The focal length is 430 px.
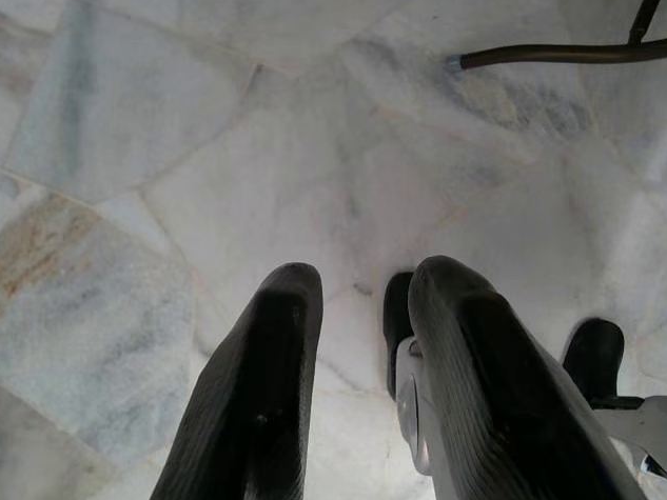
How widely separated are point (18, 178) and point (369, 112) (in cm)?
59.1

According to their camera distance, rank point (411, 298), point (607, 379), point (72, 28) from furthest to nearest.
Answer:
point (72, 28)
point (607, 379)
point (411, 298)

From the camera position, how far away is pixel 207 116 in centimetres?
69.8

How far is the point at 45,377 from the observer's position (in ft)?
2.326

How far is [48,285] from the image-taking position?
0.711 meters

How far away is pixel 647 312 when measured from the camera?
653 millimetres

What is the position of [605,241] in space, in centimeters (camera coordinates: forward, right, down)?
(66.2, 42.1, -1.3)

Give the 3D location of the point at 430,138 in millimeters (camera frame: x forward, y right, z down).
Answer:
(677, 153, -176)

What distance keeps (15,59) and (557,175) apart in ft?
2.987

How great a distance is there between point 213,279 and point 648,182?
69.8 centimetres

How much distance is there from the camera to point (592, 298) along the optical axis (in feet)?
2.162

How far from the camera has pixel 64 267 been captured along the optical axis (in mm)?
710

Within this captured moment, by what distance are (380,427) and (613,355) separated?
1.205ft

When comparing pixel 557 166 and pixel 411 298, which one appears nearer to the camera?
pixel 411 298

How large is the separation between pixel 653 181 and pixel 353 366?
54.8 cm

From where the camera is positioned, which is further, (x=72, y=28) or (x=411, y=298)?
(x=72, y=28)

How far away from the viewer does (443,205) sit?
67.3cm

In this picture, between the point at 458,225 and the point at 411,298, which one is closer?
the point at 411,298

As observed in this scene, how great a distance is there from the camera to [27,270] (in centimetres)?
71.4

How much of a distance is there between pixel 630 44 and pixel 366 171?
1.229ft

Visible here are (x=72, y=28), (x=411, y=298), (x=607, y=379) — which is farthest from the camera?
(x=72, y=28)

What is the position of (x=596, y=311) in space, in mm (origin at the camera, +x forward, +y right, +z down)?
(658, 405, 94)

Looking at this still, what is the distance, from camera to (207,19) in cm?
70.4
